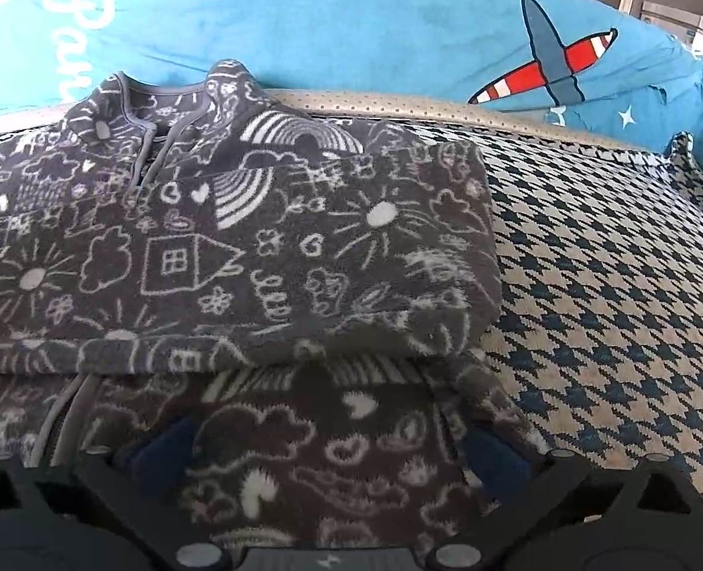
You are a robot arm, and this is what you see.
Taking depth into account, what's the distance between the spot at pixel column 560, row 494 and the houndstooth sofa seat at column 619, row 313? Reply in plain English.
Straight-line distance, the spot at pixel column 560, row 494 to the houndstooth sofa seat at column 619, row 313: 0.187 m.

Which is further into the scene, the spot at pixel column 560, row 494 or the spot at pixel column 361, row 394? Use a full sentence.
Comparing the spot at pixel column 560, row 494 with the spot at pixel column 361, row 394, the object at greater depth is the spot at pixel column 361, row 394.

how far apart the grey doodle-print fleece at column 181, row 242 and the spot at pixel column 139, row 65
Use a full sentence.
distance from the grey doodle-print fleece at column 181, row 242 to the spot at pixel column 139, row 65 is roughly 0.259 m

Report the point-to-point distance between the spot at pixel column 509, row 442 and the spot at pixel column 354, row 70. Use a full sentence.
The actual distance between the spot at pixel column 509, row 442 and the spot at pixel column 354, row 70 is close to 0.362 m.

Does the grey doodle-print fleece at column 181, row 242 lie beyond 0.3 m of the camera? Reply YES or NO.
NO

